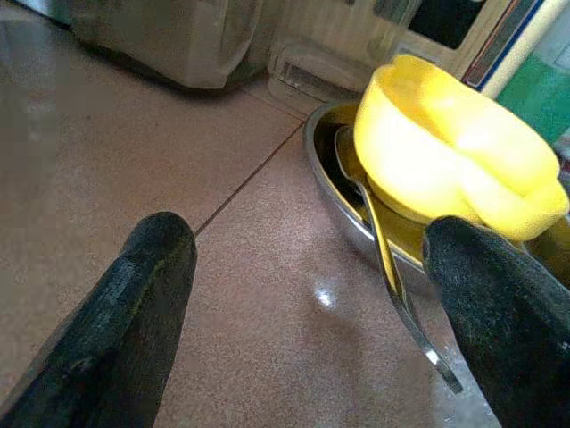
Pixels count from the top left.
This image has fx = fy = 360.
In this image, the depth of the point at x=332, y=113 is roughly 22 cm.
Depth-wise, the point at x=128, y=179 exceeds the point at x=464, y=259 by 9 cm.
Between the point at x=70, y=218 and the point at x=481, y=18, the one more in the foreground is the point at x=70, y=218.
